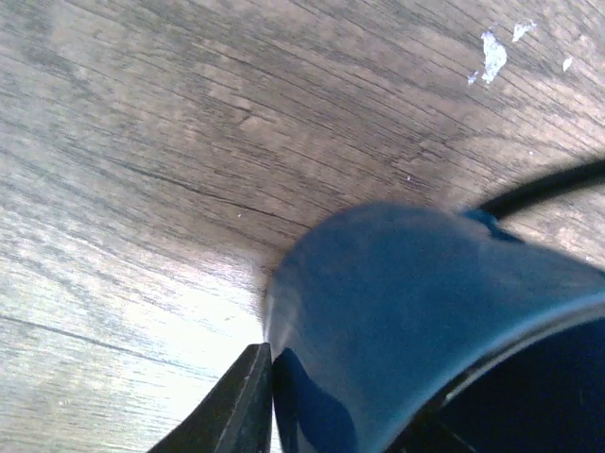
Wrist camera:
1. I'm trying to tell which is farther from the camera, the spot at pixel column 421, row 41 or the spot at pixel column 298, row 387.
spot at pixel column 421, row 41
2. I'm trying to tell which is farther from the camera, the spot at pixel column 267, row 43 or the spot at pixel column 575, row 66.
spot at pixel column 575, row 66
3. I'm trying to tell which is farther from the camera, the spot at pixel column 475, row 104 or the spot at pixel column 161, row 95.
spot at pixel column 475, row 104
